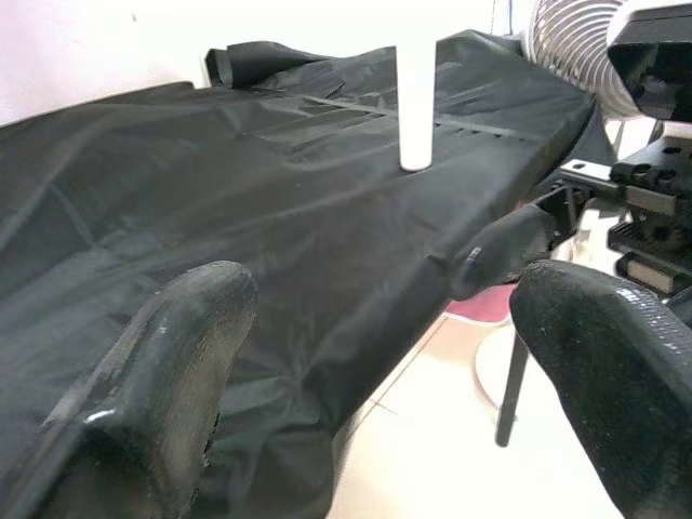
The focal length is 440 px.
<question>In this picture, how far from the camera is point <452, 462>?</question>
<answer>~33.4 inches</answer>
<question>how far between point <415, 267> and point <144, 238></question>
<answer>~7.0 inches</answer>
<question>Does point <98, 257> fall at a range of less than 20 inches from the camera?</question>
<answer>yes</answer>
<question>How far is point <487, 45> located from point <452, 462>?</question>
<answer>~28.9 inches</answer>
<question>I need to know if point <474, 359> is closer than 90 inches to the camera.</question>
<answer>yes</answer>
<question>Is point <593, 134> nearer to the point the photo was taken from than point <415, 267>?</question>
<answer>no</answer>
<question>I want to know how far point <487, 45> is from the camera.</question>
<answer>~23.7 inches</answer>
